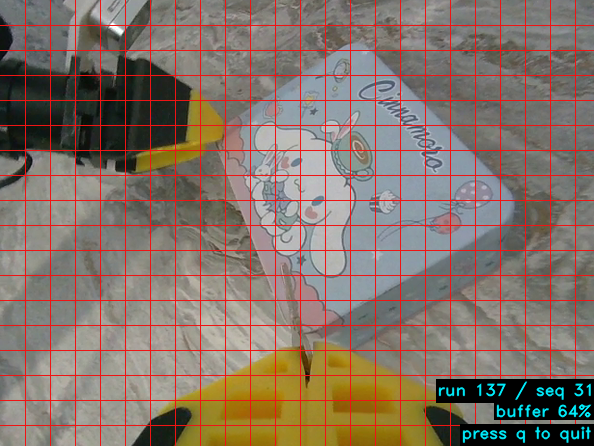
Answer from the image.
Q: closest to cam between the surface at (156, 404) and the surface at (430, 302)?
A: surface at (430, 302)
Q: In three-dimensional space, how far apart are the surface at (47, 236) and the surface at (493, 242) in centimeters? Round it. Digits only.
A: 47
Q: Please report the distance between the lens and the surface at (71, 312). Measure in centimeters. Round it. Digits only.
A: 37
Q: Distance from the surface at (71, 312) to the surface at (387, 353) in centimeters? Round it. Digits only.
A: 31
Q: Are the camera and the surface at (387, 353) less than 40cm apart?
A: Yep
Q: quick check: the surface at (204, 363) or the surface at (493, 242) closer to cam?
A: surface at (493, 242)
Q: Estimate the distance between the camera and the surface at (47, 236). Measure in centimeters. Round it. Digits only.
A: 44
